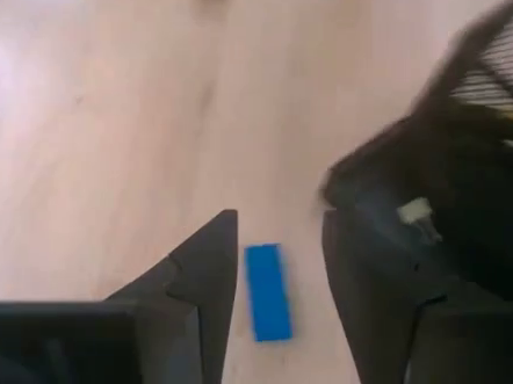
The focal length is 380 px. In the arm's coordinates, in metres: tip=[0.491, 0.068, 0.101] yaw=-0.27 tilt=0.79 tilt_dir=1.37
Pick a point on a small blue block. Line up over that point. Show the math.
Small blue block: at (268, 291)
Where the gripper would land: (276, 286)
Gap right in the image: about -0.005 m
Gap up in the image: about -0.002 m
Image right, in the arm's axes = (cos(yaw), sin(yaw)) = (cos(-0.27), sin(-0.27)) = (0.964, -0.267)
Image up, in the arm's axes = (-sin(yaw), cos(yaw)) = (0.267, 0.964)
Move = gap right * image right + gap up * image up = -0.005 * (0.964, -0.267) + (-0.002) * (0.267, 0.964) = (-0.005, -0.001) m
Goal = tip + move = (0.491, 0.068) + (-0.005, -0.001) = (0.486, 0.067) m
Distance to move = sqrt((-0.005)^2 + (-0.001)^2) = 0.005 m
Already lined up (within 0.02 m)? 0.005 < 0.02, so yes
